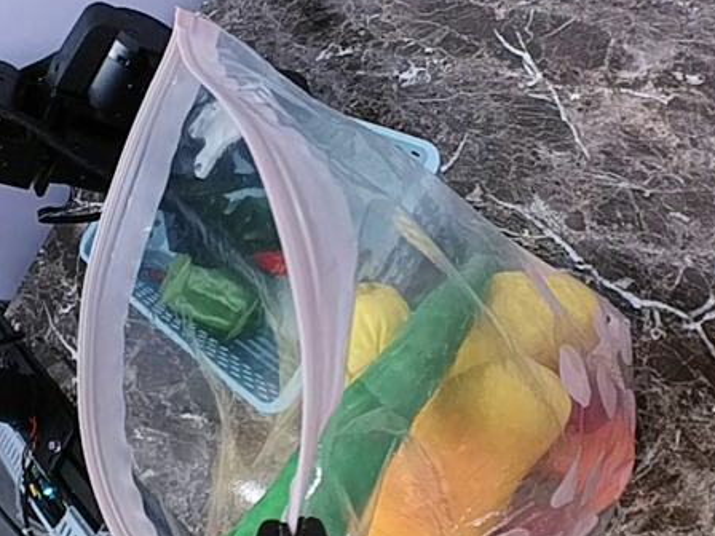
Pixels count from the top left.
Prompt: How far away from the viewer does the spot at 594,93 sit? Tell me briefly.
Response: Around 0.418 m.

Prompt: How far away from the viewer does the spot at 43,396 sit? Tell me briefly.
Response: Around 0.527 m.

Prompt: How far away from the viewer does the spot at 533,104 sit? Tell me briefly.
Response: Around 0.438 m.

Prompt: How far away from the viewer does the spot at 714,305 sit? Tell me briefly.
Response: Around 0.324 m.

